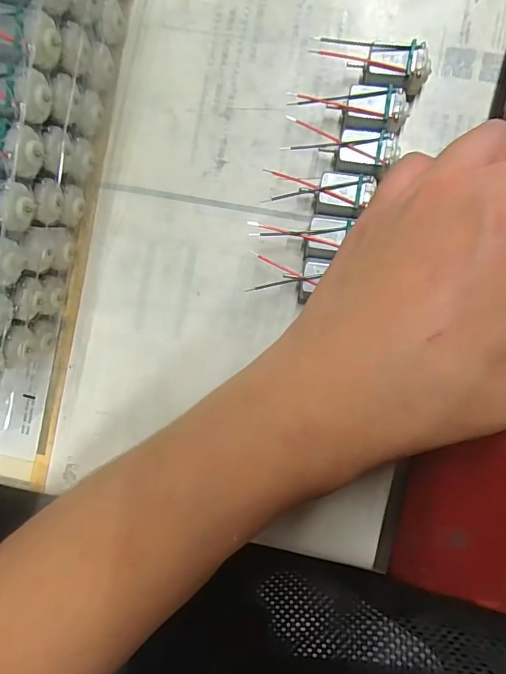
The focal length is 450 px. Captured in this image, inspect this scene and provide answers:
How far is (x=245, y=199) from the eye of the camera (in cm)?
22.2

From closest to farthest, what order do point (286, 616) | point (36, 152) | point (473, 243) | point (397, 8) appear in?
point (473, 243)
point (36, 152)
point (397, 8)
point (286, 616)

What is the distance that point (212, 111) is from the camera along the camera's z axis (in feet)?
0.729

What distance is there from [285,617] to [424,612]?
0.082 m

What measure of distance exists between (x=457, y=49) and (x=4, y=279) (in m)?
0.225

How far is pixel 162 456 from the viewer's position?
165 millimetres

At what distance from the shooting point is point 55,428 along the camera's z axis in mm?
233

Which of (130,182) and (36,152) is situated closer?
(36,152)

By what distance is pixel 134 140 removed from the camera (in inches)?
8.88

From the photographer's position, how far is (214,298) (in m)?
0.224

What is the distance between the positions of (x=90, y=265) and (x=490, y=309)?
0.184 m

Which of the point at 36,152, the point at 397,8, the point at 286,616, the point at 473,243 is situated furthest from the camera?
the point at 286,616

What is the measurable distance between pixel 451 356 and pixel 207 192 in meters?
0.145

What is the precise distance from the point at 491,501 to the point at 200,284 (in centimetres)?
16.0

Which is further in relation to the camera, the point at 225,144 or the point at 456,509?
the point at 225,144

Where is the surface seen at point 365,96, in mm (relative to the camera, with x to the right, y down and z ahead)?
(50, -107, 203)

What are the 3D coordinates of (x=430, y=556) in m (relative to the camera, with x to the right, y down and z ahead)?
(0.074, 0.092, 0.190)

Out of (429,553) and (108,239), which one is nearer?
(429,553)

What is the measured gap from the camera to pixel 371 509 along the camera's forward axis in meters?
0.219

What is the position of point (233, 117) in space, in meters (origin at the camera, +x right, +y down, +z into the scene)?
(-0.009, -0.107, 0.222)

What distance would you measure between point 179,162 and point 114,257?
57mm

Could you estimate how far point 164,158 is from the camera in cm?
22.4

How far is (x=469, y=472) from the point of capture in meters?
0.190
